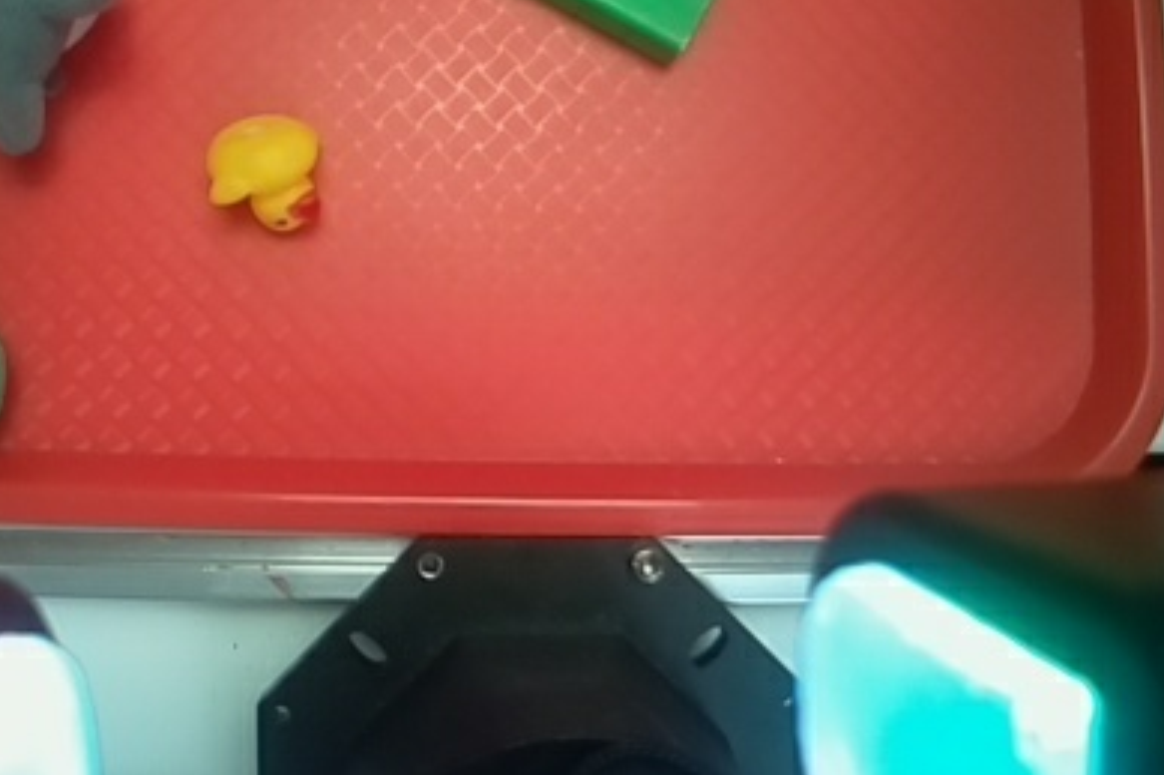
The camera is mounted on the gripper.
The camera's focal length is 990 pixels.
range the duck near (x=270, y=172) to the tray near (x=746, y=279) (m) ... 0.138
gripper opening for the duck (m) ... 0.028
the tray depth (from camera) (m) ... 0.286
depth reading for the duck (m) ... 0.258
